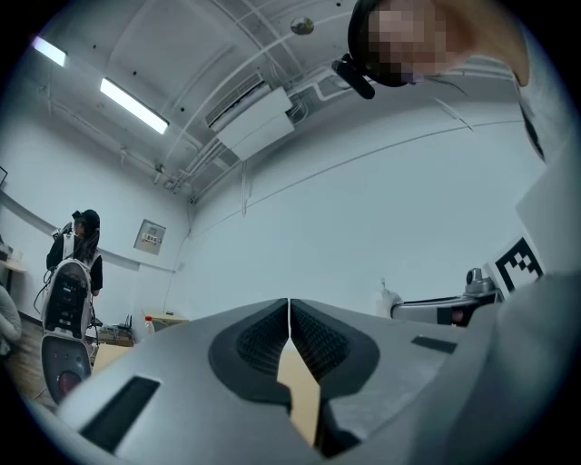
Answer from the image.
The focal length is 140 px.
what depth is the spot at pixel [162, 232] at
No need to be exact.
Along the camera's viewing axis, the spot at pixel [162, 232] is 207 cm out.
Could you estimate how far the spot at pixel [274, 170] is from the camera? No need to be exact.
From the viewpoint of this photo, the spot at pixel [274, 170] is 167 cm away.
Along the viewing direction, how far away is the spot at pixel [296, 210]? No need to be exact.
Along the camera's viewing axis, the spot at pixel [296, 210] is 121 cm out.
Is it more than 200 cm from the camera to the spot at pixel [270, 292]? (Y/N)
N
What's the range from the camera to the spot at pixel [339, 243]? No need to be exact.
From the lens, the spot at pixel [339, 243] is about 90 cm away.
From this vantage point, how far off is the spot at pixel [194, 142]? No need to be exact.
The spot at pixel [194, 142] lies at roughly 170 cm from the camera.
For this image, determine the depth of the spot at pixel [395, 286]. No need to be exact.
The spot at pixel [395, 286] appears at a camera distance of 63 cm.
